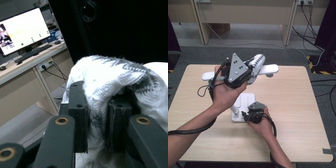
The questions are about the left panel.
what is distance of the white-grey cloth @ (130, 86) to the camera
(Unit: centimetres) About 8.3 cm
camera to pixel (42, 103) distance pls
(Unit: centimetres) About 209.4 cm
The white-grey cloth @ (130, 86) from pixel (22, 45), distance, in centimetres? About 196.4 cm
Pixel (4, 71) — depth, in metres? About 1.560 m
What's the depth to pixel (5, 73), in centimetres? About 148.6 cm
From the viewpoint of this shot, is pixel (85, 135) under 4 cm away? No
